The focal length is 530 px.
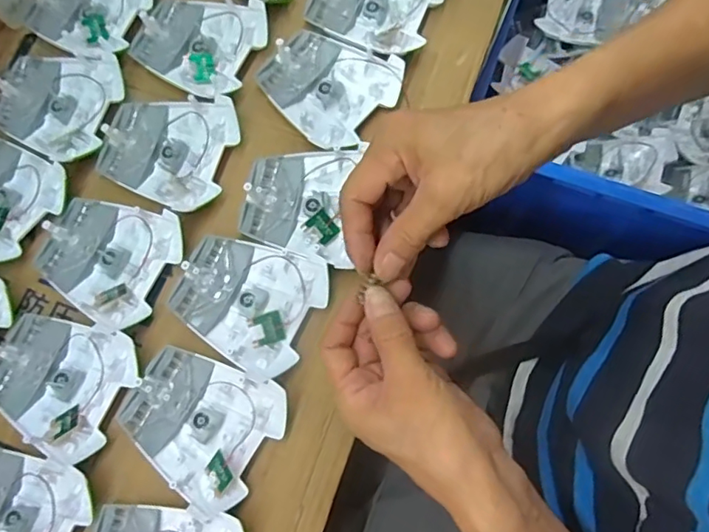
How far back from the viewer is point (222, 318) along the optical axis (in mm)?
399

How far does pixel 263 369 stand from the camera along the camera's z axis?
0.380m

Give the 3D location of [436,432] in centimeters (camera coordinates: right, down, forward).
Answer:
(4.4, 9.0, 28.6)

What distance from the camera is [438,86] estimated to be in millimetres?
458

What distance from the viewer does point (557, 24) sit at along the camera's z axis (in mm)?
616

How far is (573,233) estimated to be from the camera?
23.04 inches

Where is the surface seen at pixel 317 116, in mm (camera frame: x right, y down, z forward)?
(-31, -125, 449)

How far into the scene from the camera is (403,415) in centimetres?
29.3

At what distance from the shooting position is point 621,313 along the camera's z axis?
40.3cm

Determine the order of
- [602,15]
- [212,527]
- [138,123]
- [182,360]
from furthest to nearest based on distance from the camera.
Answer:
[602,15] > [138,123] > [182,360] > [212,527]

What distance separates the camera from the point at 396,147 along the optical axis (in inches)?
11.77

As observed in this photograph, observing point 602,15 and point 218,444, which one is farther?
point 602,15

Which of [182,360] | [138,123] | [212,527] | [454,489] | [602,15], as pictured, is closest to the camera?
[454,489]

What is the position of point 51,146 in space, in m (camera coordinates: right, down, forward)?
(-0.252, -0.099, 0.428)

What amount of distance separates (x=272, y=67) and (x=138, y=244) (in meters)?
0.189

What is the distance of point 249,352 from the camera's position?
386 millimetres

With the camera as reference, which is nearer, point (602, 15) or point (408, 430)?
point (408, 430)

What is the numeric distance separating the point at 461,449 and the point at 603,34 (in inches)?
21.06

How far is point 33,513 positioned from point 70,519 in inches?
1.20

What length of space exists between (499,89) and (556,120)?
13.89 inches

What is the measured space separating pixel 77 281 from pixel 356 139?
250mm

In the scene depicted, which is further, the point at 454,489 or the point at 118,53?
the point at 118,53

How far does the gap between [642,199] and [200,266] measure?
0.404m
